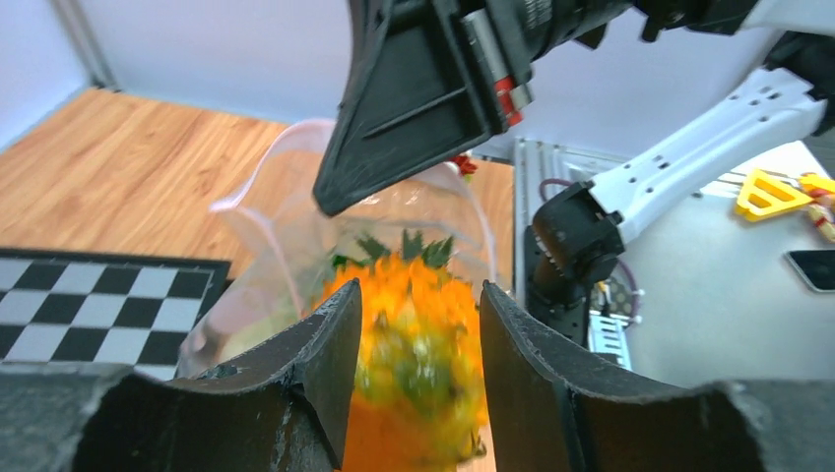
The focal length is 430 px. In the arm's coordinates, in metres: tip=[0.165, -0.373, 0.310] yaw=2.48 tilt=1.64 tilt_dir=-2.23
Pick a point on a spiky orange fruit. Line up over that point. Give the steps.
Spiky orange fruit: at (418, 402)
Going straight down, the gripper lands at: (417, 322)
Error right in the image ≈ 0.002 m
Error up in the image ≈ -0.027 m
Image right, in the arm's axes = (cos(yaw), sin(yaw)) = (cos(2.48), sin(2.48)) = (-0.789, 0.614)
Image up, in the arm's axes = (-sin(yaw), cos(yaw)) = (-0.614, -0.789)
Move = error right * image right + error up * image up = 0.002 * (-0.789, 0.614) + (-0.027) * (-0.614, -0.789) = (0.015, 0.023) m
New position = tip + move = (0.165, -0.373) + (0.015, 0.023) = (0.180, -0.350) m
Length of the move = sqrt(0.015^2 + 0.023^2) = 0.027 m
Lined up already (within 0.02 m)? 0.027 >= 0.02, so no
